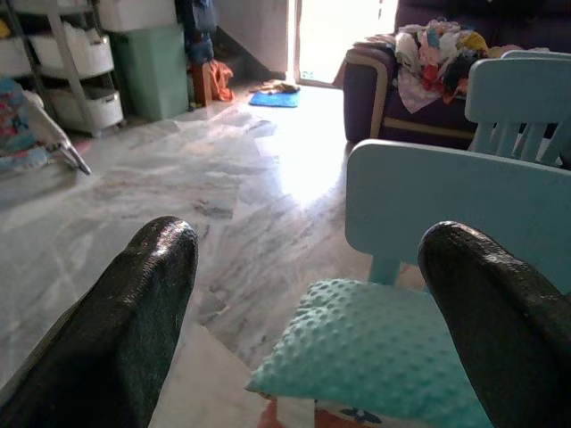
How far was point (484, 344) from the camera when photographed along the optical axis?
0.253ft

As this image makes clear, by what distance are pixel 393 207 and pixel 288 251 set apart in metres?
0.823

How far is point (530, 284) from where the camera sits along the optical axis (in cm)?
6.9

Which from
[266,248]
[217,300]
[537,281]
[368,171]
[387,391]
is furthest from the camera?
[266,248]

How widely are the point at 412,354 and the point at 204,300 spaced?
0.841 metres

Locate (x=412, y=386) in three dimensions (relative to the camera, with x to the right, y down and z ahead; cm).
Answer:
(14.6, 20.8, 43.3)

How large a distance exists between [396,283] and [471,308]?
59.8 centimetres

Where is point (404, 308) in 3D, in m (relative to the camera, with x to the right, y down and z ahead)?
(0.168, 0.141, 0.534)

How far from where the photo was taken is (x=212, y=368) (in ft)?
3.202

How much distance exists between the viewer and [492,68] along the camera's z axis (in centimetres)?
111.0

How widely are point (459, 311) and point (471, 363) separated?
1.2 cm

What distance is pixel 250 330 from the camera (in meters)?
1.082

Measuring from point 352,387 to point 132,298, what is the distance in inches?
17.44

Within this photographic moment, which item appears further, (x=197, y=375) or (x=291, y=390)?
(x=197, y=375)

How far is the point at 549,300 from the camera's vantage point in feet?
0.211

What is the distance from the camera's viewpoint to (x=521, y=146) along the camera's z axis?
1.321m

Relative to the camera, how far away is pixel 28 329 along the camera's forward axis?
1.067 m

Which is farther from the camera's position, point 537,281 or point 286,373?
point 286,373

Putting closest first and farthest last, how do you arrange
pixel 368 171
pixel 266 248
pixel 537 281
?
pixel 537 281 < pixel 368 171 < pixel 266 248

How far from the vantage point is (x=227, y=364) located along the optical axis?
3.239 feet

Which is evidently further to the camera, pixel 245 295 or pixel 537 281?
pixel 245 295

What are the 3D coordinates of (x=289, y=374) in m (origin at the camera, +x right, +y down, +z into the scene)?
(-0.001, 0.212, 0.474)

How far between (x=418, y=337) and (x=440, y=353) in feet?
0.105
